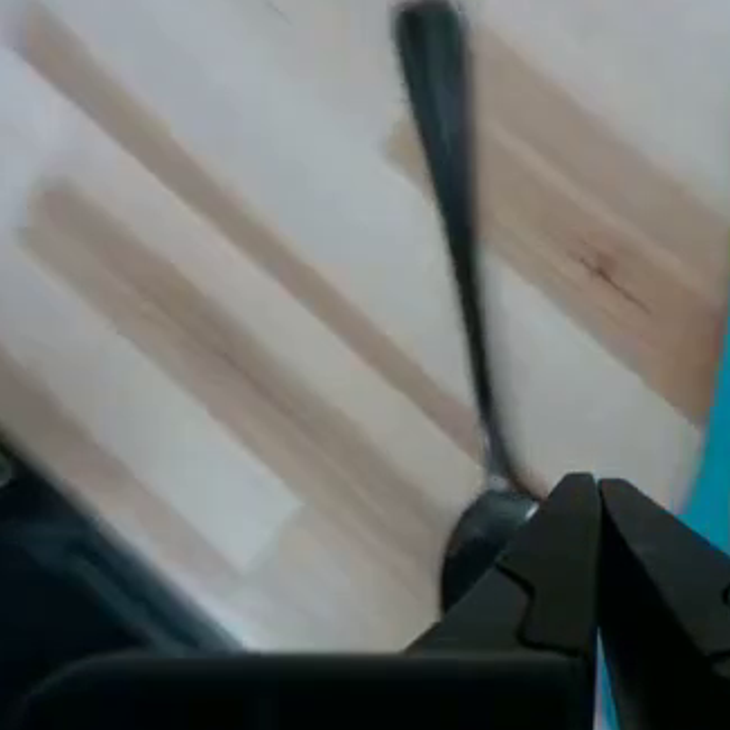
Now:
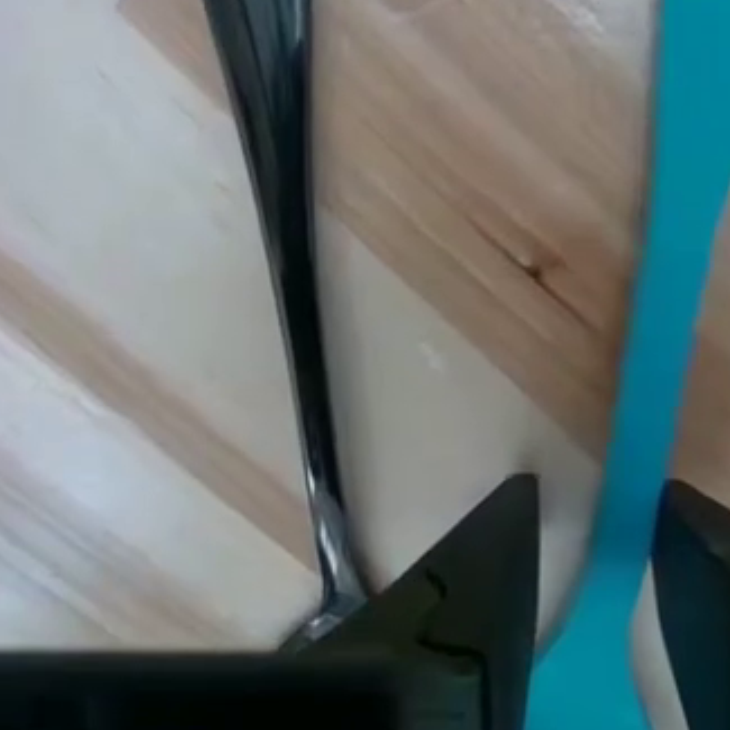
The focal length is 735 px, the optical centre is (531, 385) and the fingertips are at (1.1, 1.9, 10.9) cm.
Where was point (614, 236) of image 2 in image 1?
[647, 247]
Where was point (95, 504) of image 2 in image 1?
[358, 418]
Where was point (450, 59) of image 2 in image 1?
[540, 153]
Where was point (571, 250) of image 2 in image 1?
[621, 256]
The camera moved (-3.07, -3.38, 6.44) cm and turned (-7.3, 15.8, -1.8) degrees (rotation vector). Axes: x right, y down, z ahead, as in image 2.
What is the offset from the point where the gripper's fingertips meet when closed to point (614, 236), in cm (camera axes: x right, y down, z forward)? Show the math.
In image 1: (647, 247)
Lens distortion: small
Without the rotation = (647, 247) rotated by (7.3, -15.8, 1.8) degrees = (449, 148)
Disparity in x = 449 - 614 = -165 px
Pixels from centre = 449 - 531 = -82 px
Depth = (focal length × move right - pixels from centre × move ahead) / disparity = (735 × (-3.07) - (-82) × 6.44) / (-165) = (-2256.45 - (-528.08)) / (-165) = -1728.37 / (-165) = 10.5 cm
Right of the camera = (x - centre x) × depth / focal length = (614 - 531) × 10.5 / 735 = 1.2 cm
Down from the camera = (y - centre y) × depth / focal length = (236 - 385) × 10.5 / 735 = -2.1 cm
From the fingertips = (right, down, depth) - fingertips = (1.2, -2.1, 10.5) - (1.1, 1.9, 10.9) = (0.1, -4.0, -0.4) cm
Between the fingers? no
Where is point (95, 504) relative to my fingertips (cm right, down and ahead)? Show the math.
In image 1: (358, 418)
Lens distortion: small
Without the rotation = (358, 418) rotated by (7.3, -15.8, 1.8) degrees = (122, 312)
Disparity in y = 312 - 504 = -192 px
Pixels from centre = 312 - 385 = -73 px
Depth = (focal length × move down - pixels from centre × move ahead) / disparity = (735 × (-3.38) - (-73) × 6.44) / (-192) = (-2484.3 - (-470.12)) / (-192) = -2014.18 / (-192) = 10.5 cm
Right of the camera = (x - centre x) × depth / focal length = (95 - 531) × 10.5 / 735 = -6.2 cm
Down from the camera = (y - centre y) × depth / focal length = (504 - 385) × 10.5 / 735 = 1.7 cm
From the fingertips = (right, down, depth) - fingertips = (-6.2, 1.7, 10.5) - (1.1, 1.9, 10.9) = (-7.3, -0.2, -0.4) cm
Between the fingers? no
